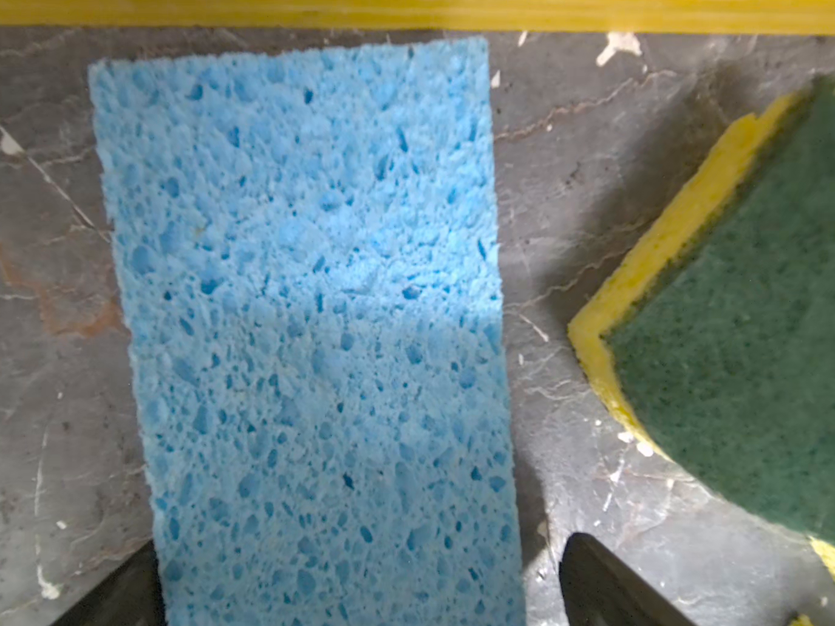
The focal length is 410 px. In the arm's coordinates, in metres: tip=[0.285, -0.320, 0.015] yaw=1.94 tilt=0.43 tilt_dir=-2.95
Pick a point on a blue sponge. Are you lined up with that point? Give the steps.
Blue sponge: pixel (300, 196)
Going straight down, the gripper lands at: (367, 569)
Error right in the image ~ -0.013 m
Error up in the image ~ 0.076 m
Image right, in the arm's axes = (cos(yaw), sin(yaw)) = (cos(1.94), sin(1.94)) = (-0.361, 0.933)
Image up, in the arm's axes = (-sin(yaw), cos(yaw)) = (-0.933, -0.361)
Move = error right * image right + error up * image up = -0.013 * (-0.361, 0.933) + 0.076 * (-0.933, -0.361) = (-0.066, -0.040) m
Goal = tip + move = (0.285, -0.320) + (-0.066, -0.040) = (0.219, -0.360) m
Length of the move = sqrt((-0.066)**2 + (-0.040)**2) = 0.077 m
Lined up (within 0.02 m)? 0.077 >= 0.02, so no
